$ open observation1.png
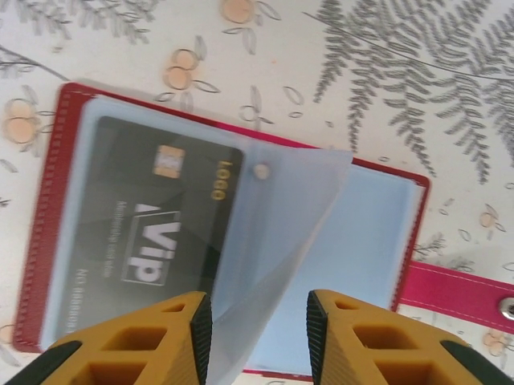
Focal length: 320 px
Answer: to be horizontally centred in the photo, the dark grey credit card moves right.
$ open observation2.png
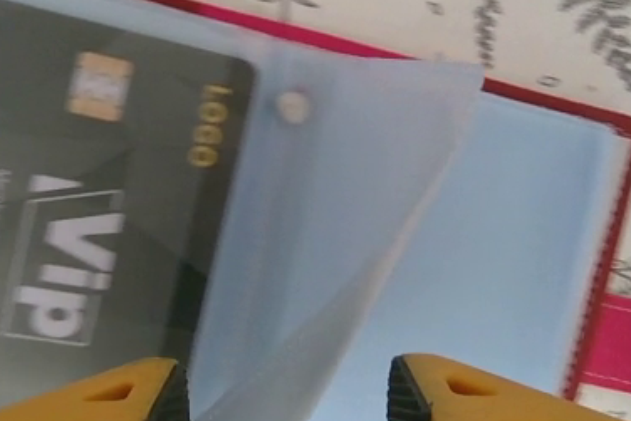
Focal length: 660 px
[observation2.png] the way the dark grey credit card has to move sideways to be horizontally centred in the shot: right.
